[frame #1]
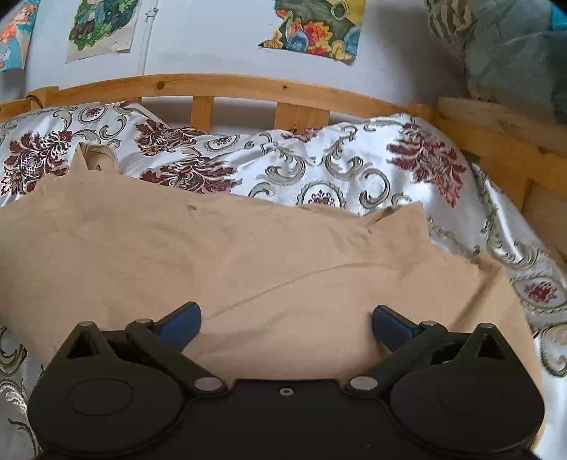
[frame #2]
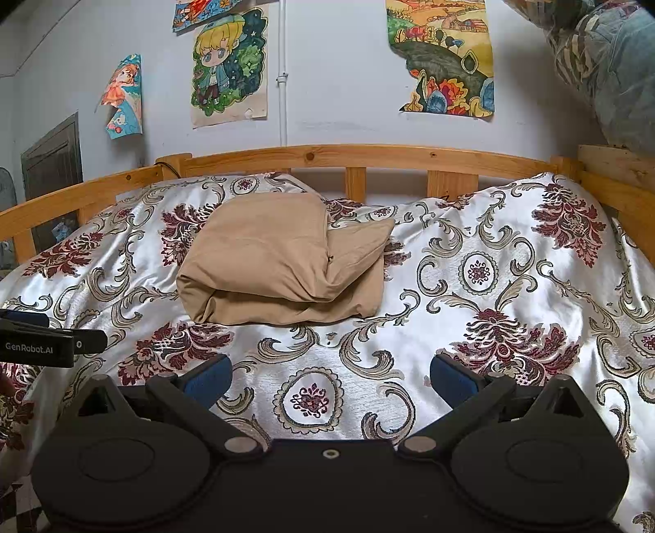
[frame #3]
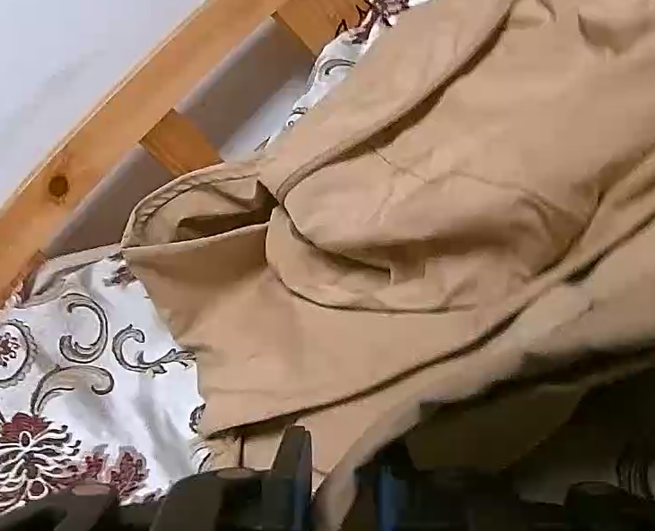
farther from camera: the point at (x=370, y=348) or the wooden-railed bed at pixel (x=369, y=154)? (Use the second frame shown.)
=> The wooden-railed bed at pixel (x=369, y=154) sits farther back.
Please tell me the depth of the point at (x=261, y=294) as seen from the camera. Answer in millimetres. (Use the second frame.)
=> The point at (x=261, y=294) sits about 351 mm away.
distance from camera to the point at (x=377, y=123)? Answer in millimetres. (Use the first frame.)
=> Close to 447 mm.
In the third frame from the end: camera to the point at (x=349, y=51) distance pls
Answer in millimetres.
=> Close to 502 mm.
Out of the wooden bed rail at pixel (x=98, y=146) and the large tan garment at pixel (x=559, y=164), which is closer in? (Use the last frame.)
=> The large tan garment is nearer the lens.
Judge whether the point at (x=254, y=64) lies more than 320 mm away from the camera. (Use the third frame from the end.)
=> yes
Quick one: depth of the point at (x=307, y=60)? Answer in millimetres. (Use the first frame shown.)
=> It's 515 mm away.
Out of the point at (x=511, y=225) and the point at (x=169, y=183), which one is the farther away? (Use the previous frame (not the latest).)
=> That's the point at (x=169, y=183).
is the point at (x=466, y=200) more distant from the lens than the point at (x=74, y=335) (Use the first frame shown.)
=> yes
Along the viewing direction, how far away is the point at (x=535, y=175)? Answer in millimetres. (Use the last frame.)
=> Roughly 296 mm.
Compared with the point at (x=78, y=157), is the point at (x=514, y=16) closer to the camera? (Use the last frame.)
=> yes
